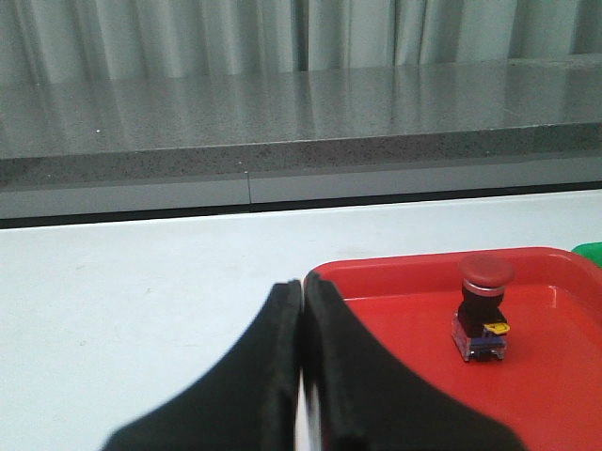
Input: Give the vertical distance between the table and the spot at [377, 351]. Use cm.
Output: It's 21.0 centimeters up.
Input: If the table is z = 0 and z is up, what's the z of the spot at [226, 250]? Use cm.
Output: Its height is 0.0 centimeters.
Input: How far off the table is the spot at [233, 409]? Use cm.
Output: It's 21.6 centimeters up.
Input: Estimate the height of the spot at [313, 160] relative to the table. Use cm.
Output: Its height is 6.7 centimeters.
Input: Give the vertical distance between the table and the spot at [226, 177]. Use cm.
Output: Its height is 5.0 centimeters.
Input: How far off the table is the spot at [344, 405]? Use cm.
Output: It's 21.5 centimeters up.
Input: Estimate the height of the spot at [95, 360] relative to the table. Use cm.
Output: It's 0.0 centimeters up.
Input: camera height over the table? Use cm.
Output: It's 26.9 centimeters up.
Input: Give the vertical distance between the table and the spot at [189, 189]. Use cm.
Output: Its height is 3.6 centimeters.
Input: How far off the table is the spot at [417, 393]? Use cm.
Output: Its height is 21.4 centimeters.
